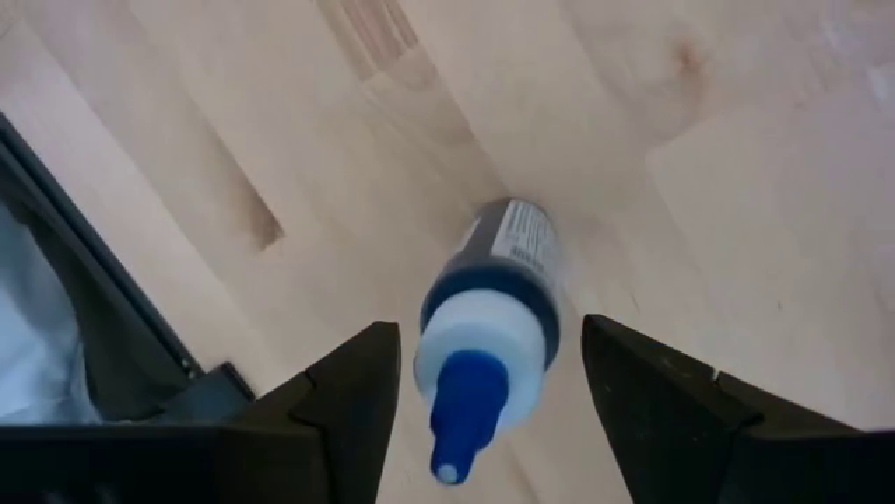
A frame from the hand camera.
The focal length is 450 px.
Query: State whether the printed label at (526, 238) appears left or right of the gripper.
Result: right
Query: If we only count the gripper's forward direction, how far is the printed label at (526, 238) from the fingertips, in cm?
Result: 2.1
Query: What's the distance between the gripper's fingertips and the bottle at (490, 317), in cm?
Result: 3.0
